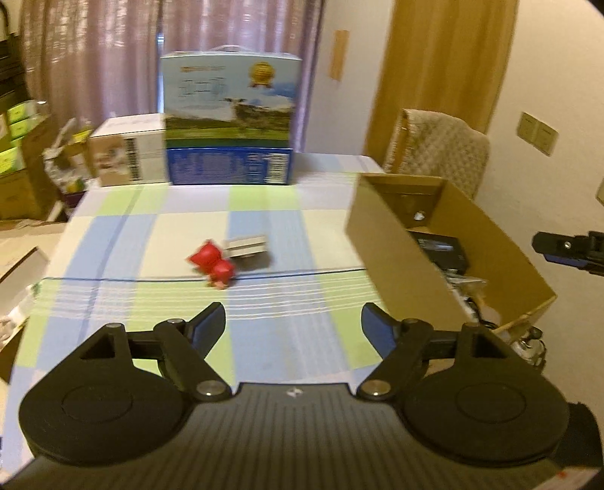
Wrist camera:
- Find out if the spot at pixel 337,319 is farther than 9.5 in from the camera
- Yep.
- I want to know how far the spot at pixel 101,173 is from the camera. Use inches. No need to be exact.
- 20 in.
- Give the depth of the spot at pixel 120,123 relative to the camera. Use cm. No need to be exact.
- 52 cm.
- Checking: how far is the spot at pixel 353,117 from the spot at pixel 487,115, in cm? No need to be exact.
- 51 cm.
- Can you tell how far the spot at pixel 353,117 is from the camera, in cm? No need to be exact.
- 88 cm.
